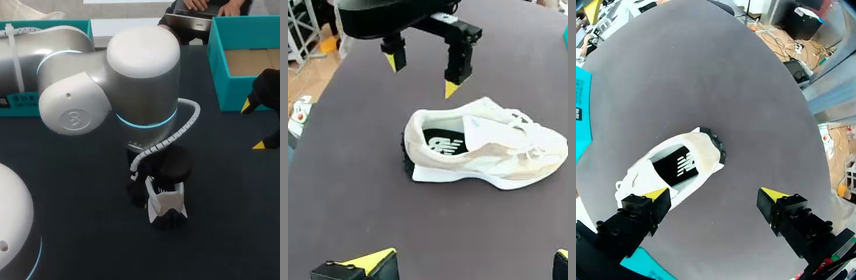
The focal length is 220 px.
How far apart are the shoe at [489, 147] and pixel [364, 102] in real space, point to point? Round it. Answer in a sentence. -> The real-world distance between the shoe at [489, 147] and pixel [364, 102] is approximately 31 cm.
Depth-wise, which is further back, the shoe at [489, 147] or pixel [298, 211]? Answer in a sentence. -> Of the shoe at [489, 147] and pixel [298, 211], the more remote from the camera is pixel [298, 211].
How far from the camera would you say pixel [492, 77] is? Round it. Answer in a sentence. -> In this image, the depth of pixel [492, 77] is roughly 49 cm.
Is pixel [317, 194] farther from the camera than pixel [561, 106], or is it the other way around? Answer in a sentence. -> For pixel [317, 194] versus pixel [561, 106], the deeper object is pixel [561, 106].
How far from pixel [328, 136] is pixel [492, 77]? Round it. Answer in a sentence. -> The distance from pixel [492, 77] to pixel [328, 136] is 39 cm.
What's the depth of pixel [364, 102] in this frame? Round it. Answer in a sentence. -> The depth at pixel [364, 102] is 47 cm.
Looking at this photo, what's the depth of pixel [328, 136]? Round it. Answer in a sentence. -> Judging by eye, pixel [328, 136] is 43 cm from the camera.
the depth at pixel [395, 126]? Round it. Answer in a sentence. -> Measured from the camera, pixel [395, 126] is 43 cm away.
